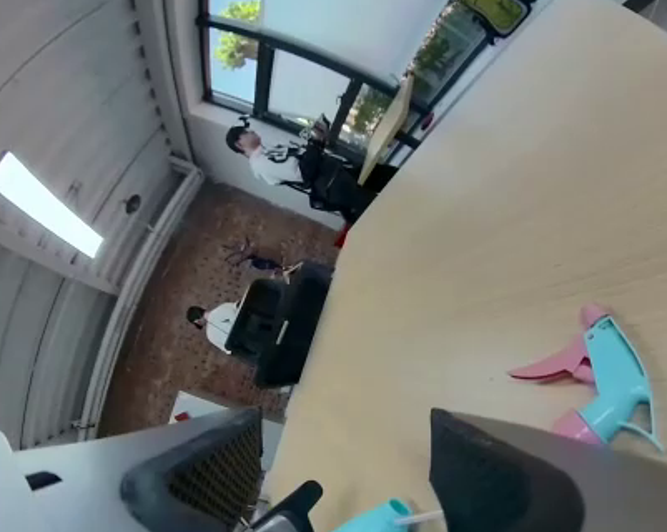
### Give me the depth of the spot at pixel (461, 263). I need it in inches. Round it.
Close to 11 in.

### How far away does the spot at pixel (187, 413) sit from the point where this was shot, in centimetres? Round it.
Depth: 196 cm.

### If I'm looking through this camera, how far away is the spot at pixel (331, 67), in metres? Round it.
Looks like 1.82 m.

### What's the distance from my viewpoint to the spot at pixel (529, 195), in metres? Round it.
Close to 0.21 m.

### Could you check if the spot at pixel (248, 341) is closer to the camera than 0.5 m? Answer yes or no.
No.

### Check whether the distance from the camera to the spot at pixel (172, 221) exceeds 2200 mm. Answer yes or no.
Yes.

